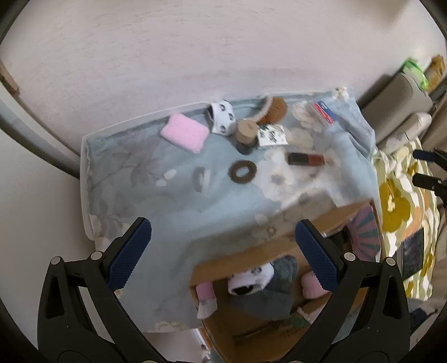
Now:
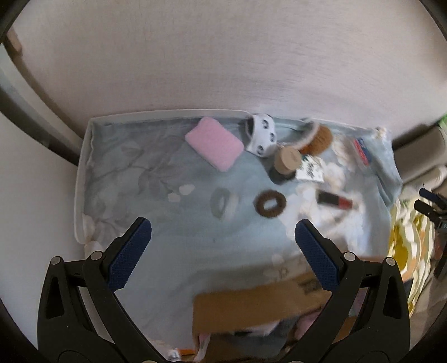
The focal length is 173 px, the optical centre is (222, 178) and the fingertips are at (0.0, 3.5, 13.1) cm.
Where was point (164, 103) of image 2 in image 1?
[139, 110]
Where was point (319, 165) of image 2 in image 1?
[280, 131]
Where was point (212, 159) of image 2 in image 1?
[185, 146]
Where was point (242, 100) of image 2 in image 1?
[200, 94]
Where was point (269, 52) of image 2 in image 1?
[208, 51]
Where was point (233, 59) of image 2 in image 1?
[183, 64]
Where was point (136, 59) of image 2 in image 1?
[111, 81]
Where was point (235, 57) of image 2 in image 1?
[184, 61]
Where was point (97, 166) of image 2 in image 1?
[95, 174]
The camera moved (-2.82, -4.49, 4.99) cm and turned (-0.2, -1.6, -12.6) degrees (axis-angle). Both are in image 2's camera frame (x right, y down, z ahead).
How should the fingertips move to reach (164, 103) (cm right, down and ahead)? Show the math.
Same point in image 1: (139, 110)
Lens distortion: too large to triangulate
Depth: about 21.9 cm
Right of the camera: about -8.3 cm
Down from the camera: about -10.7 cm
From the fingertips = (right, down, depth) - fingertips = (-8.3, -10.7, 21.9) - (0.0, 3.5, 13.1) = (-8.3, -14.2, 8.8) cm
Is that point where the fingertips would close? no
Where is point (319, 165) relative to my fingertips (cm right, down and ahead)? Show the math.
Same point in image 1: (280, 131)
Lens distortion: too large to triangulate
Depth: about 27.8 cm
Right of the camera: about 17.6 cm
Down from the camera: about -2.5 cm
From the fingertips = (right, down, depth) - fingertips = (17.6, -2.5, 27.8) - (0.0, 3.5, 13.1) = (17.6, -6.0, 14.7) cm
Is that point where the fingertips would close? no
